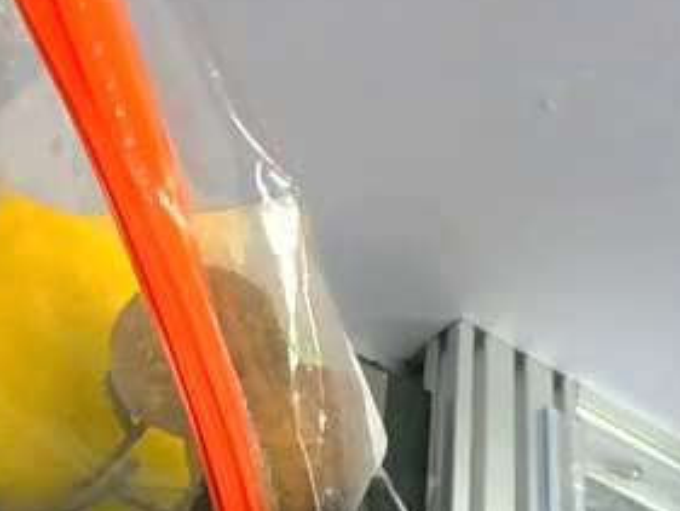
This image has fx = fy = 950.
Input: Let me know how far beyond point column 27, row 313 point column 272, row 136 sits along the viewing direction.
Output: 0.272 m
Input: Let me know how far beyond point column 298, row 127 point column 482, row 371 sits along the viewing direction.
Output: 0.077 m
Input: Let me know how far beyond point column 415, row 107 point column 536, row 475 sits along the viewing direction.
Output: 0.067 m
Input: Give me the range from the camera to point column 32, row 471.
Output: 0.167 m
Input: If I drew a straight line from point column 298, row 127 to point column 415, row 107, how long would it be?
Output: 0.052 m
